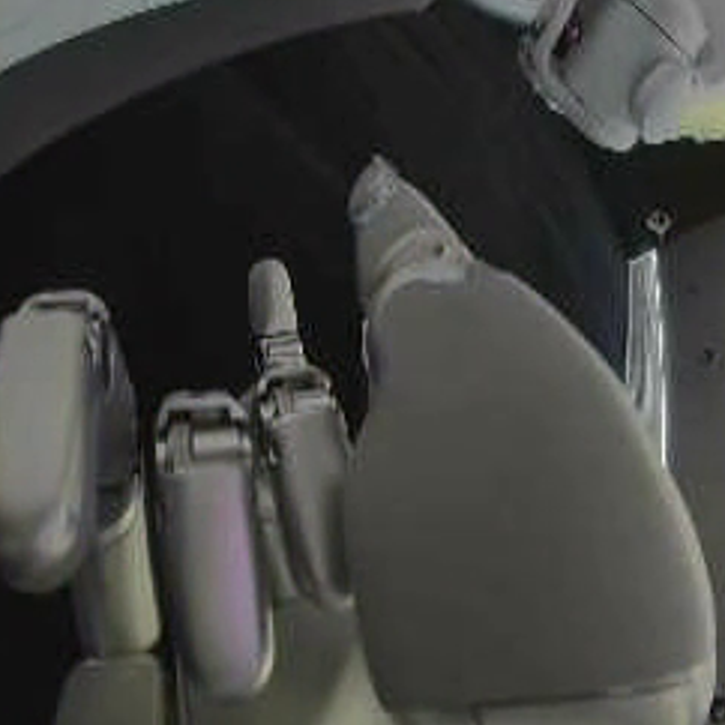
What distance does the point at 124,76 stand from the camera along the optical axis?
0.249 m

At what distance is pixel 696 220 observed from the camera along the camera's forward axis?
1968mm

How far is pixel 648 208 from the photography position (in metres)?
2.131

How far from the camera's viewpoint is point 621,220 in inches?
89.24

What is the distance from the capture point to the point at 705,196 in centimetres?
187.0

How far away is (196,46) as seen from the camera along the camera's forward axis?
0.296 metres
